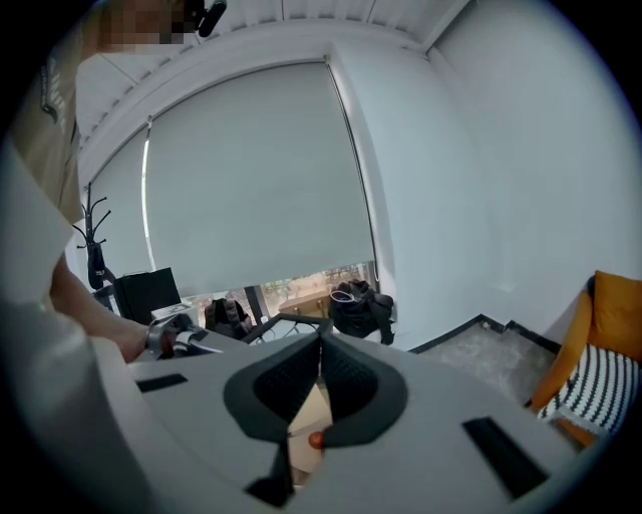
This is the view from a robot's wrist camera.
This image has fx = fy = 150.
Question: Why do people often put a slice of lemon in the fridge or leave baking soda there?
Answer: They do it to help reduce unpleasant smells.

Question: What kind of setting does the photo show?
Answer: It shows an indoor room with white walls and a large window.

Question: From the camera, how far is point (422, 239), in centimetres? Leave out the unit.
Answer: 76.4

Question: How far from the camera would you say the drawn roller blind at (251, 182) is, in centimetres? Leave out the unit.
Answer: 81.9

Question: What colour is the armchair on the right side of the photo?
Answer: Orange-brown

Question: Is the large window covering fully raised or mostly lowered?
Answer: It is mostly lowered, leaving only a gap at the bottom.

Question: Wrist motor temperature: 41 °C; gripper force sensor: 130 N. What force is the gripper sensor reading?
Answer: The gripper force sensor reads 130 N.

